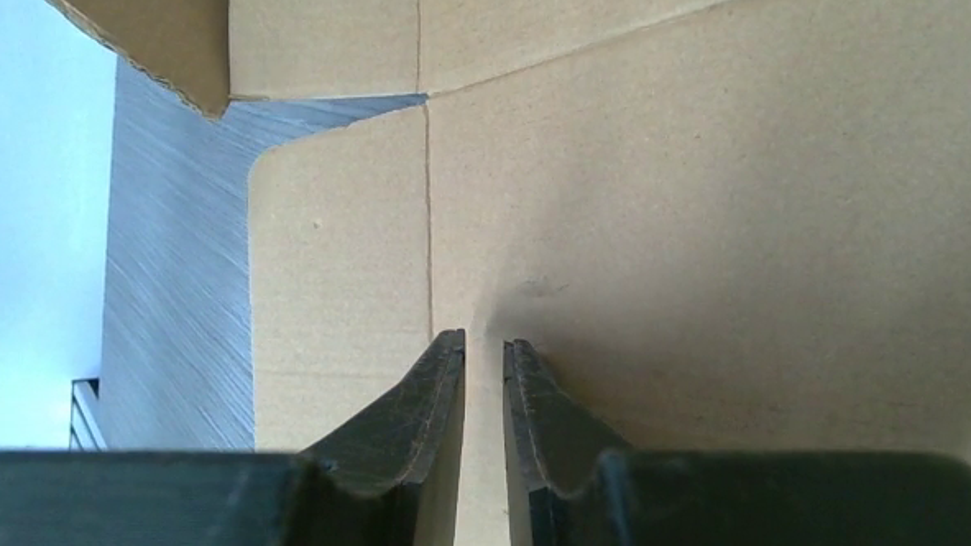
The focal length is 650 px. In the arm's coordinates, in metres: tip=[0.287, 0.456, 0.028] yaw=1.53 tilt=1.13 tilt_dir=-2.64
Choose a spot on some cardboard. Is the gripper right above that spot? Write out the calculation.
Cardboard: pixel (324, 25)
Going straight down, the gripper lands at: (512, 350)
Error right in the picture ≈ -0.056 m
Error up in the picture ≈ 0.090 m
Picture right, in the arm's axes = (cos(yaw), sin(yaw)) = (cos(1.53), sin(1.53)) = (0.041, 0.999)
Picture up, in the arm's axes = (-sin(yaw), cos(yaw)) = (-0.999, 0.041)
Move = error right × picture right + error up × picture up = -0.056 × (0.041, 0.999) + 0.090 × (-0.999, 0.041) = (-0.092, -0.052) m
New position = tip + move = (0.287, 0.456) + (-0.092, -0.052) = (0.195, 0.404) m
Distance to move = √((-0.092)² + (-0.052)²) = 0.106 m
Lined up (within 0.02 m)? 0.106 ≥ 0.02, so no
